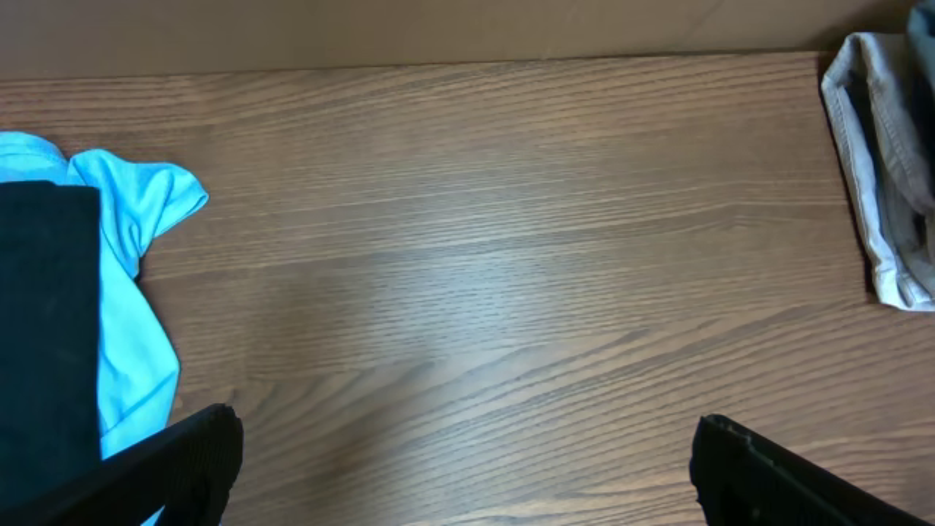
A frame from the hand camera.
In this image, the blue cloth @ (154, 195) sits on the gripper's left.
The fingertips would come level with the blue cloth @ (154, 195) after a forward move of 27.1 centimeters.
